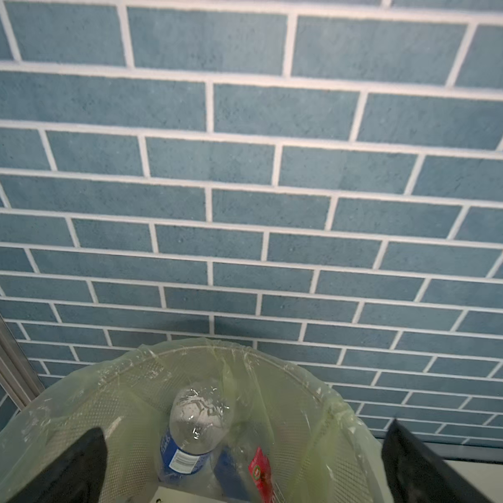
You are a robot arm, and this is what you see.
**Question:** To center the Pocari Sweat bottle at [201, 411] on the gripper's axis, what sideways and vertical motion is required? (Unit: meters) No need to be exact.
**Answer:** left by 0.04 meters, down by 0.18 meters

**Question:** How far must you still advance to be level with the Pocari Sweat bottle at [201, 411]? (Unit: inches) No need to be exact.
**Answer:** 6 inches

